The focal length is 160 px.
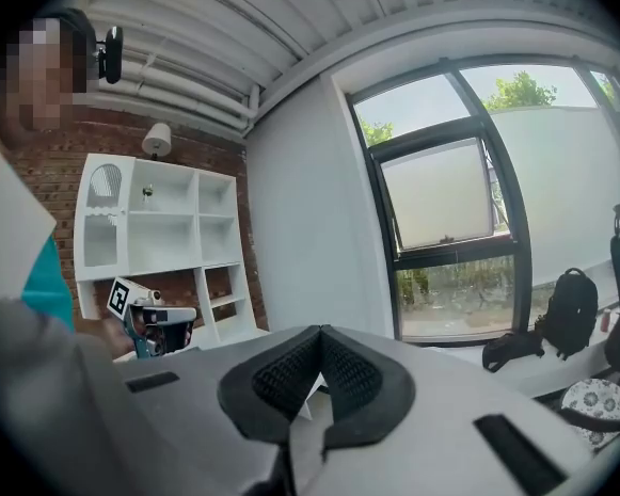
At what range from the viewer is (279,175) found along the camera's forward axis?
4.234 ft

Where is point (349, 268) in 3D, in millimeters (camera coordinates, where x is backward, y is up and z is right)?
(-972, -126, 243)

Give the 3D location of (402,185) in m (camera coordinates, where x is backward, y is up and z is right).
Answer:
(-1.096, 0.492, 0.716)

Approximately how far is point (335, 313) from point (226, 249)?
37.30 inches

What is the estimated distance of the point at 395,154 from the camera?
1.001 meters

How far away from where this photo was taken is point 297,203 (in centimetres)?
118.6

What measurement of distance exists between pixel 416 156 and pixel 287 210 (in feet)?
3.540

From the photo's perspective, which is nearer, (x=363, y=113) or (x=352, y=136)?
(x=352, y=136)

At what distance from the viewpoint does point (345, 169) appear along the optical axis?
3.054 feet

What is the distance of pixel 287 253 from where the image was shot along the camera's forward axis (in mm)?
1272

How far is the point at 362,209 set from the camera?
887 mm

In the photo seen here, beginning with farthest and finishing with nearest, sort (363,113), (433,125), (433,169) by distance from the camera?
1. (363,113)
2. (433,169)
3. (433,125)

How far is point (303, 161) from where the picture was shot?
1.133m

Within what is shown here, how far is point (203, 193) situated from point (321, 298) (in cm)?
122.3

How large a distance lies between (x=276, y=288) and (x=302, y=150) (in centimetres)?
114.7

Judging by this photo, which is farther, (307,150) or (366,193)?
(307,150)

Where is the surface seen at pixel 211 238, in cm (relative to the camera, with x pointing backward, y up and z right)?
(-116.0, 7.5, -76.4)

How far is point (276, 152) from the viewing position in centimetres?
129.9

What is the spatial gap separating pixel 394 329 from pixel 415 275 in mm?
427

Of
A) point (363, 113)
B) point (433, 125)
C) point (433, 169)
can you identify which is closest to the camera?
point (433, 125)

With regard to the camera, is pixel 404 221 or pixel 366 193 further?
pixel 404 221

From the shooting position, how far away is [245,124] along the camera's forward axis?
4.126 feet

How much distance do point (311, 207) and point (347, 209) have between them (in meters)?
0.275
